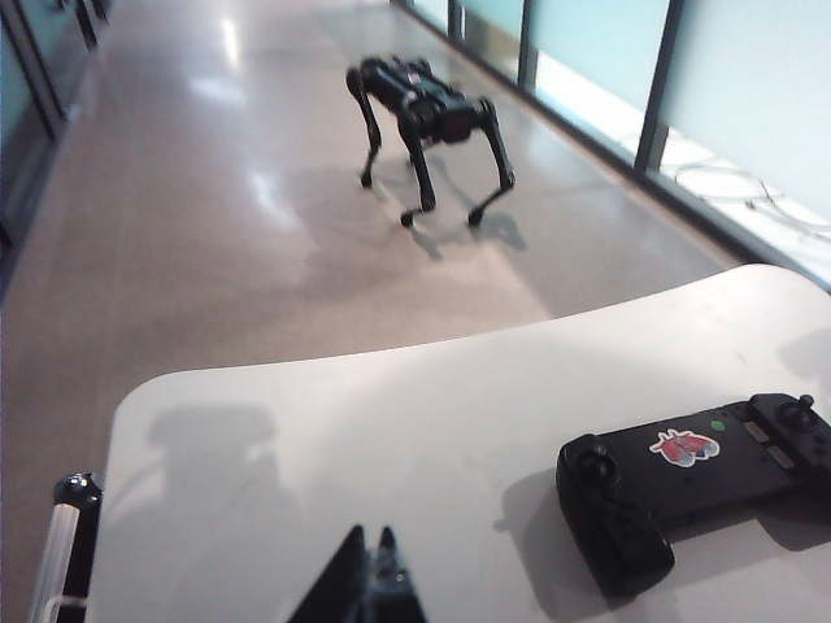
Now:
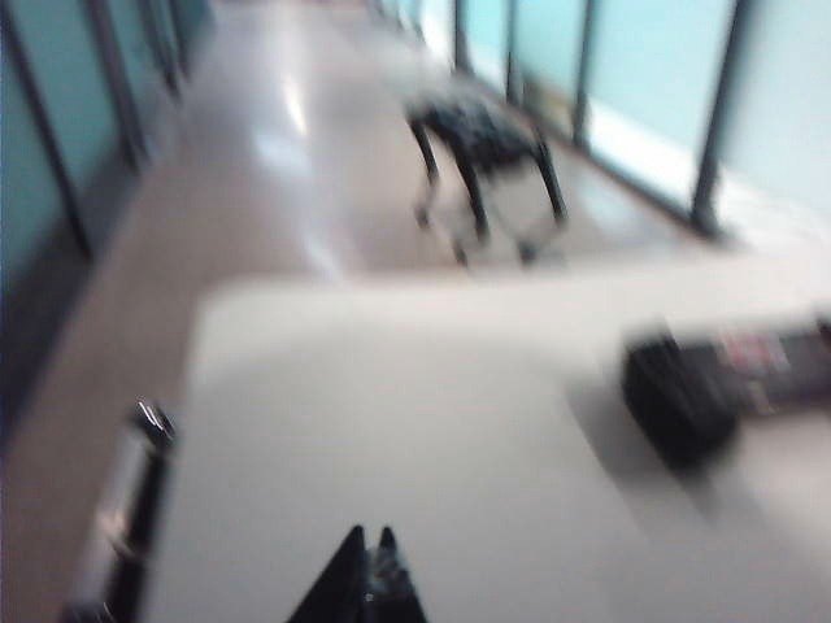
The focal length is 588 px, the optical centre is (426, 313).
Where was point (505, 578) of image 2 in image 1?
out of view
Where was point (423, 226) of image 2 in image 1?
[368, 189]
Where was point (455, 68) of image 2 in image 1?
[393, 0]
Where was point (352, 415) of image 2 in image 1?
[278, 548]
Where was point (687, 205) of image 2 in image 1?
[633, 160]
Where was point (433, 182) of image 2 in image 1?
[374, 139]
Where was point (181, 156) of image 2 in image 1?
[101, 111]
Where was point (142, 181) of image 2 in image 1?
[60, 143]
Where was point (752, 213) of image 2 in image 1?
[696, 167]
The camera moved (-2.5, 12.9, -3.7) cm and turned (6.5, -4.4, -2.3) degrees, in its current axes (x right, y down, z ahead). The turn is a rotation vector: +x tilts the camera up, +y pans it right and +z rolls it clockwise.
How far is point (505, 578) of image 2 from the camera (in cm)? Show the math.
In image 1: out of view, so can't triangulate
Estimated depth ~ 32.4 cm
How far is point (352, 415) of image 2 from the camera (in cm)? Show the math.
In image 1: (278, 548)
Lens distortion: small
Corrected for the turn = (278, 548) rotated by (-6.5, 4.4, 2.3) degrees = (308, 619)
Parallax in y = 619 - 415 = 204 px
Pixels from centre = 619 - 313 = 306 px
Depth = (focal length * move down - pixels from centre * move ahead) / parallax = (588 * 12.9 - 306 * (-3.7)) / 204 = (7585.2 - (-1132.2)) / 204 = 8717.4 / 204 = 42.7 cm
